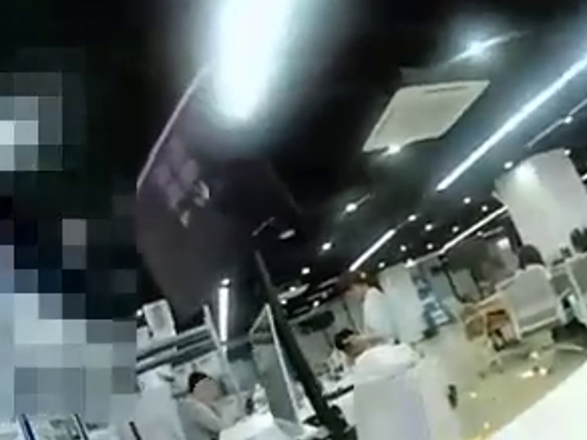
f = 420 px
Input: Taking depth into account, what's the distance between the spot at (513, 167) and the spot at (338, 3)?
A. 3.49 meters
B. 5.49 meters
Output: A
Input: Could you tell me how far apart the spot at (509, 356) and the spot at (493, 250) really are?
A. 1.33 meters
B. 2.42 meters
C. 4.41 meters
Output: A
Input: How far apart, point to point, are the spot at (185, 344) and the spot at (356, 11)?
A. 1.94 meters
B. 3.85 meters
Output: B
Input: In terms of distance from the camera, does the spot at (356, 11) exceed the spot at (278, 119)?
A. No
B. Yes
Output: A
Input: the spot at (185, 344) vs the spot at (338, 3), which is further away
A. the spot at (185, 344)
B. the spot at (338, 3)
Output: A
